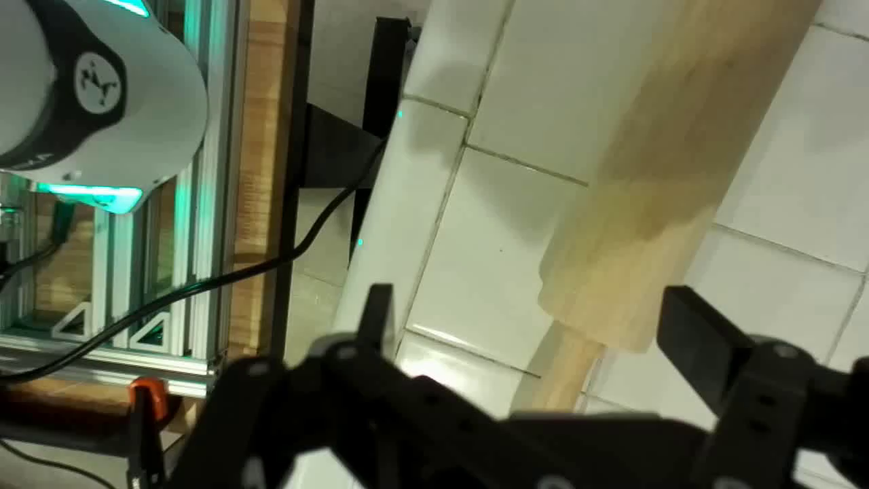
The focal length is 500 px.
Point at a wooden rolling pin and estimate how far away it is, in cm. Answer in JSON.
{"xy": [626, 242], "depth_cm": 21.3}
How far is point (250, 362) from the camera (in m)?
0.107
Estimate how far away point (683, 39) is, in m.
0.210
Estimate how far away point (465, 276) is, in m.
0.279
